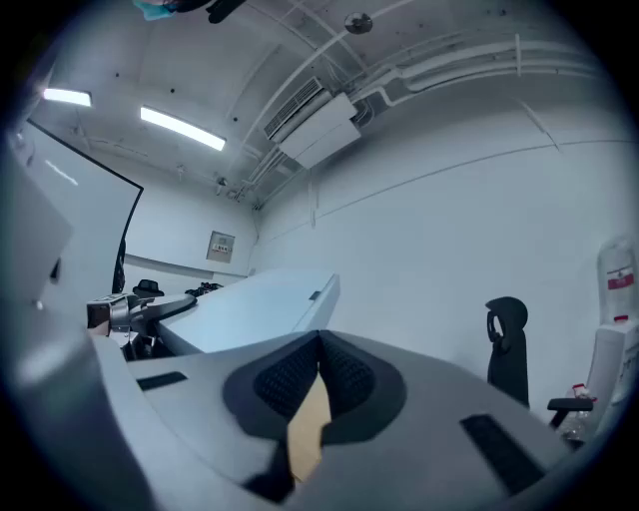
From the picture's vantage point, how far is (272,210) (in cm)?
283.1

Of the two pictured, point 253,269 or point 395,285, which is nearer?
point 395,285

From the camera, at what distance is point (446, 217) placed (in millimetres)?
883

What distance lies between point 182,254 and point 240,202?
1.547m

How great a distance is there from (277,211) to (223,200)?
1212mm

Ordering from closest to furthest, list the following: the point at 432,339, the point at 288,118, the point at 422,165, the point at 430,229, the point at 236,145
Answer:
the point at 432,339 → the point at 430,229 → the point at 422,165 → the point at 288,118 → the point at 236,145

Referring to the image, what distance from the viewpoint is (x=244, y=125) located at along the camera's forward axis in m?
1.593

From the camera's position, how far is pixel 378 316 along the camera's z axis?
1.081 meters

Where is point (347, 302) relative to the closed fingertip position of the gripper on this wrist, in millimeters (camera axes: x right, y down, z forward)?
(233, 377, 1192)

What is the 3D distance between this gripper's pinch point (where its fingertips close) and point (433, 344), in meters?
1.124

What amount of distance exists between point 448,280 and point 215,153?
3331 mm

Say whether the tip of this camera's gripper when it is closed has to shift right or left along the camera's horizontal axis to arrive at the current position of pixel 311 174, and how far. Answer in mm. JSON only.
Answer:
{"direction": "left", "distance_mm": 162}

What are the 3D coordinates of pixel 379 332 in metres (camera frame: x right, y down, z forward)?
(0.439, 0.599, 1.039)

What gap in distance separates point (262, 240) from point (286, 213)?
83.8 cm

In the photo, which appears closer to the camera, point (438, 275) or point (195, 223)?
point (438, 275)

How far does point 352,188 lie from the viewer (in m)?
1.573

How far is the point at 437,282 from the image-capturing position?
85.3cm

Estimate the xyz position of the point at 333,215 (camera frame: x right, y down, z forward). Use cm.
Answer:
(12.8, -44.8, 165.9)

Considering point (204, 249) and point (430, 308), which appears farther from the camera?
point (204, 249)

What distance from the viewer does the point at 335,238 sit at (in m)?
1.563

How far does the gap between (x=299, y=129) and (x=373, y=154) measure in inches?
34.35

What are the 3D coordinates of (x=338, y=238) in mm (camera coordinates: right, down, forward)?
(169, -173, 1540)

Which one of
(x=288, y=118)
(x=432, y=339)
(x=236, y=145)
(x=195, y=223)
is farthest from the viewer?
(x=195, y=223)

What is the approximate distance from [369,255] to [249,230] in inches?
104.21

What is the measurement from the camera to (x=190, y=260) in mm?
2097

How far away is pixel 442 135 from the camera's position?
942 millimetres

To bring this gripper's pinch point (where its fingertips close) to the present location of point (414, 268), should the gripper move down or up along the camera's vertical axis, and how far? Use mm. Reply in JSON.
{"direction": "down", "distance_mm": 49}
